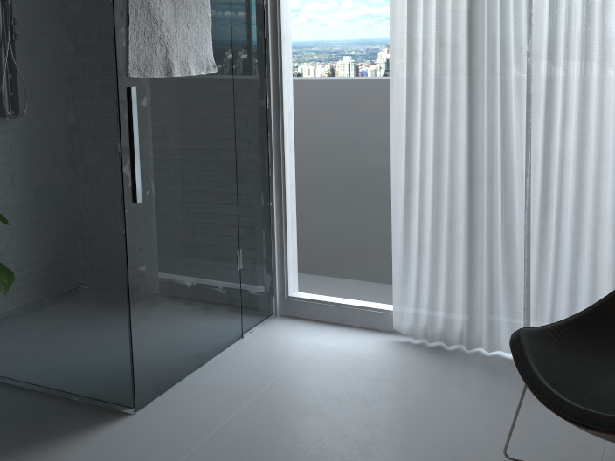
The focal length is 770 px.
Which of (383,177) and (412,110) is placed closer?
(412,110)

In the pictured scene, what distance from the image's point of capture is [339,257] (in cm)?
396

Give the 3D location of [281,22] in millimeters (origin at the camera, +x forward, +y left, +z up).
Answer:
(3751, 127, 1034)

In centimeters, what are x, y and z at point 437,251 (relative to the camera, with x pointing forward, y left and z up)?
(358, -59, -9)

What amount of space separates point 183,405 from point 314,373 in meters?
0.60

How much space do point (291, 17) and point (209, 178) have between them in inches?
38.4

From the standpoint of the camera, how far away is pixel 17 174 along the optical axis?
10.1 ft

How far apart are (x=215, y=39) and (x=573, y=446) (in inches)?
84.0

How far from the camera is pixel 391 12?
3.42 metres

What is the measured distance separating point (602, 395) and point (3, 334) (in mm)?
2354

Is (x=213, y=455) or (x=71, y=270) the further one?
(x=71, y=270)

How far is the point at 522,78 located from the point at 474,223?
0.67 metres

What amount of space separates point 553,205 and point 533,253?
0.76 feet

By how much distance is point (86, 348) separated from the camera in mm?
3121

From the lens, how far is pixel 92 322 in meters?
3.08

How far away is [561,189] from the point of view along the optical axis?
10.8 ft

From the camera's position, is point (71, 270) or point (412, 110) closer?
point (71, 270)

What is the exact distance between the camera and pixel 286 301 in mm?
4087

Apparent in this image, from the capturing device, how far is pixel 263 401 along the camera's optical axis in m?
3.18

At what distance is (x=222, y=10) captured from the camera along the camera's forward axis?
3376 mm

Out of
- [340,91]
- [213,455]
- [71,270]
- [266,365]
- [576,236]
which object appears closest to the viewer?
[213,455]

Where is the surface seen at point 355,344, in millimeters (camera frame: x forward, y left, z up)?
(3731, -222, -531)

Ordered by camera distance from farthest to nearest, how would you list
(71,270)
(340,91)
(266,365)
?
1. (340,91)
2. (266,365)
3. (71,270)
